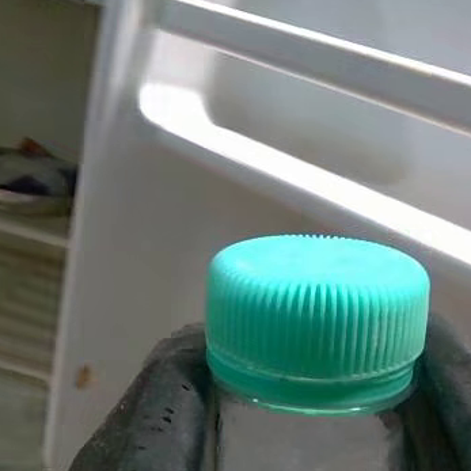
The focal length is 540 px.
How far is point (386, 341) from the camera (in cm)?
6.8
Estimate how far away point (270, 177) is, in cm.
20.4
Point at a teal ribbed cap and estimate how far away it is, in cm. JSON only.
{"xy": [316, 319], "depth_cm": 6.5}
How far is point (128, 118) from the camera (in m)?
0.243
